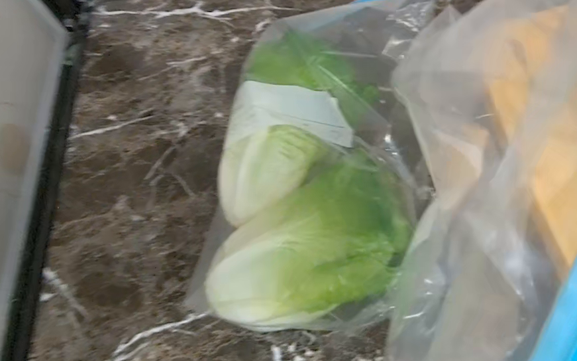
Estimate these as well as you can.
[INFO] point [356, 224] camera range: 33.2 cm
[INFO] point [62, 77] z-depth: 66.7 cm
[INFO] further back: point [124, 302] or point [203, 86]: Point [203, 86]
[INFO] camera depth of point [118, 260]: 48.7 cm
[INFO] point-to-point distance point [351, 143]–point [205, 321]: 20.5 cm
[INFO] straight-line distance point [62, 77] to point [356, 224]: 51.2 cm
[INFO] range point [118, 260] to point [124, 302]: 4.1 cm
